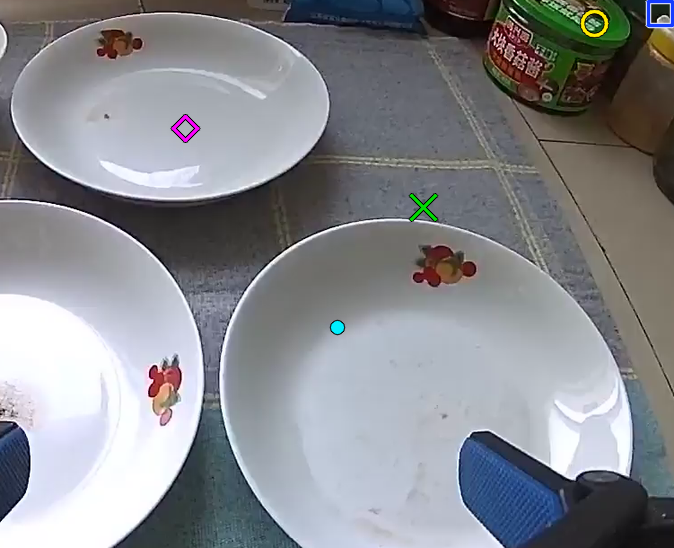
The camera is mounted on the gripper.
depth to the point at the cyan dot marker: 12.1 inches.
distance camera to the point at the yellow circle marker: 17.3 inches.
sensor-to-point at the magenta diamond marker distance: 14.9 inches.
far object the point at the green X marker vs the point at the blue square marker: The point at the blue square marker.
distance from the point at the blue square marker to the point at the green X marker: 10.9 inches.
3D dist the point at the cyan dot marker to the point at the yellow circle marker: 12.2 inches.
